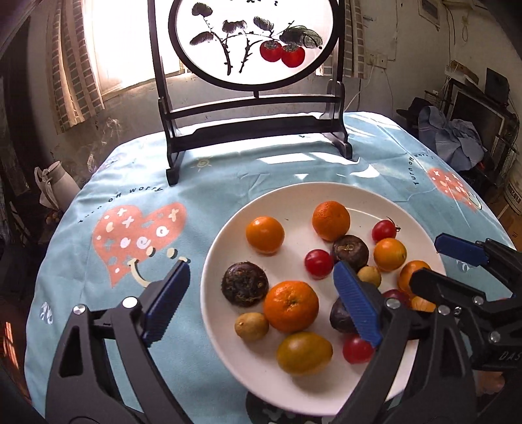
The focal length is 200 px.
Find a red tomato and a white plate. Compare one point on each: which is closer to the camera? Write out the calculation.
Red tomato: at (318, 261), depth ~ 17.9 cm
White plate: at (365, 205), depth ~ 23.6 cm
Compare the depths: 17.9 < 23.6
Answer: red tomato
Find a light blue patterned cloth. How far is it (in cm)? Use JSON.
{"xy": [183, 217], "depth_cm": 25.8}
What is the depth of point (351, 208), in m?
0.243
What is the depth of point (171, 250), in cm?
22.2
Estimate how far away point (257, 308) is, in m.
0.162
